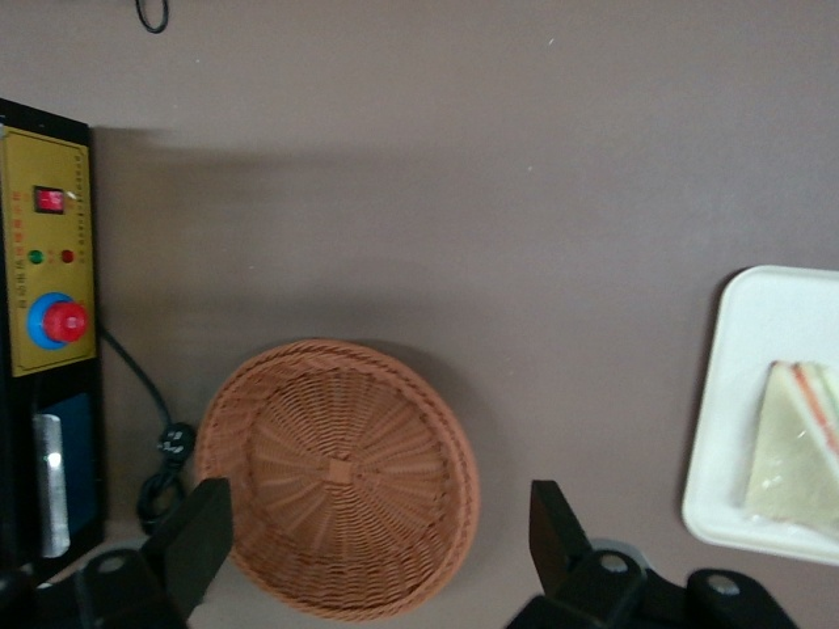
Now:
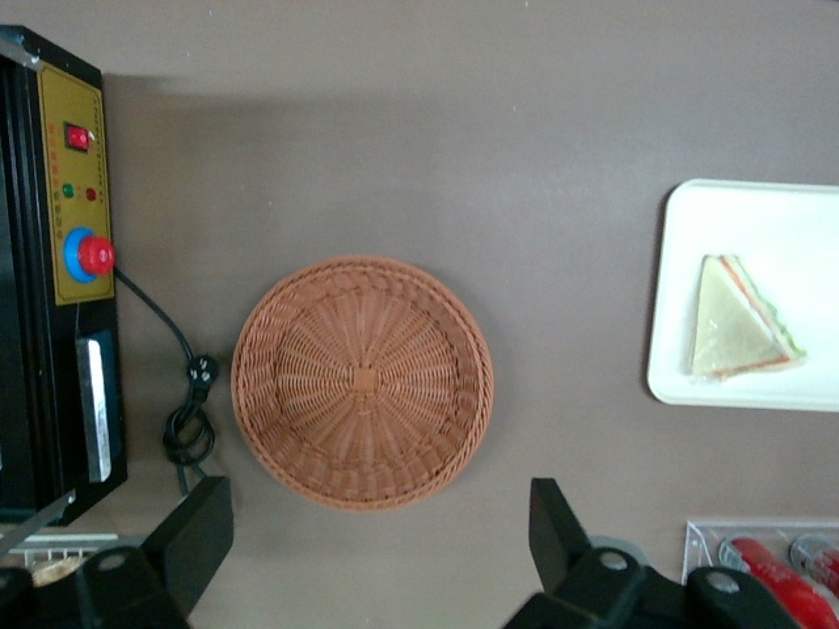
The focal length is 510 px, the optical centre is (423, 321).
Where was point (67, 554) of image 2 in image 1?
hidden
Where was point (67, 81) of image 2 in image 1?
[41, 143]
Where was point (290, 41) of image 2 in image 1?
[278, 90]
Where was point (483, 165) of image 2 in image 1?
[489, 235]
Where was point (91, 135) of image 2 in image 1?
[70, 195]
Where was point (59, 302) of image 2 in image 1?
[18, 373]
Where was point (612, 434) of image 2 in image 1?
hidden
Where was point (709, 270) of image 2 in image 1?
[777, 383]
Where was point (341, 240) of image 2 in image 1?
[325, 312]
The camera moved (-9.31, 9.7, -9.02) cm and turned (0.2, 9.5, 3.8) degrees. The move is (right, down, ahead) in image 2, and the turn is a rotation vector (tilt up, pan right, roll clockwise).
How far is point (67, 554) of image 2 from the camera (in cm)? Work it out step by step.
In image 1: hidden, so can't triangulate
Depth ≈ 64.6 cm
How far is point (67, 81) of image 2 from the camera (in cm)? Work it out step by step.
In image 1: (41, 143)
Lens distortion: small
With the camera's turn undone = (41, 143) rotated by (-0.2, -9.5, -3.8) degrees = (-124, 149)
Shift in x = -124 − 67 = -191 px
Pixels from centre = -124 − 423 = -547 px
Depth = (focal length × move right − pixels from centre × move ahead) ÷ shift = (510 × (-9.31) − (-547) × (-9.02)) ÷ (-191) = (-4748.1 − 4933.94) ÷ (-191) = -9682.04 ÷ (-191) = 50.7 cm
